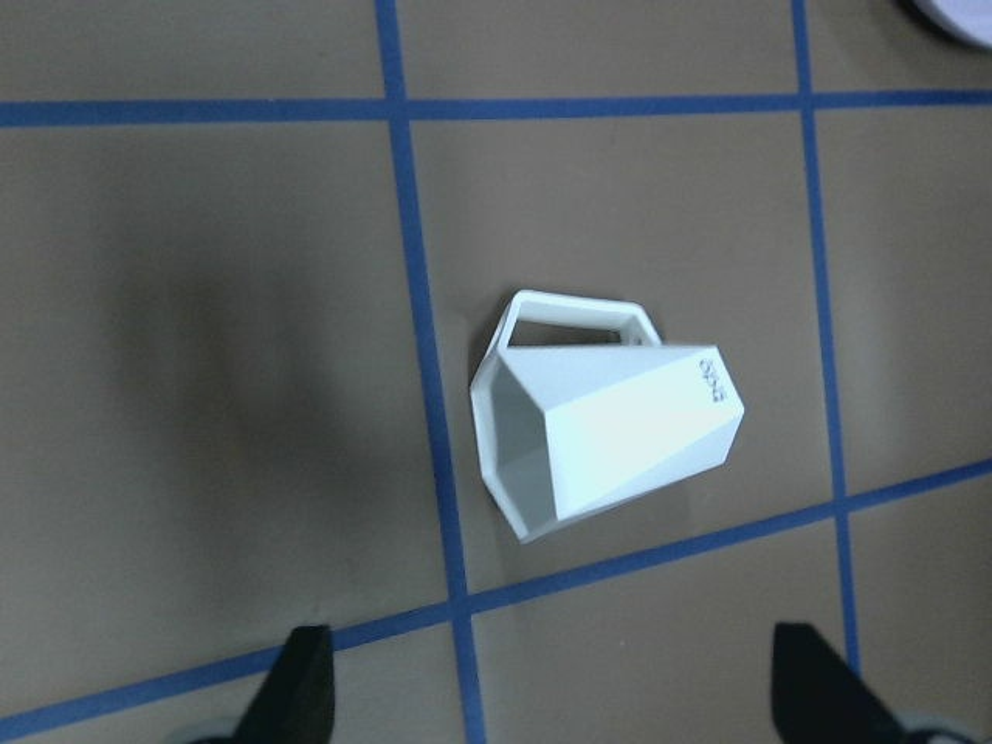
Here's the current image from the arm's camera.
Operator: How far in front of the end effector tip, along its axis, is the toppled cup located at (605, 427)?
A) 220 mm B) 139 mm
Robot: B) 139 mm
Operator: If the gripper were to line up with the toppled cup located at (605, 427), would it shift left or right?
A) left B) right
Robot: B) right
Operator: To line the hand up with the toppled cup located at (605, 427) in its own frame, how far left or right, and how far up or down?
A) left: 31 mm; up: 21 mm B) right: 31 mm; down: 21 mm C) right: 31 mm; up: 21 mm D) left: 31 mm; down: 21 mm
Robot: C) right: 31 mm; up: 21 mm
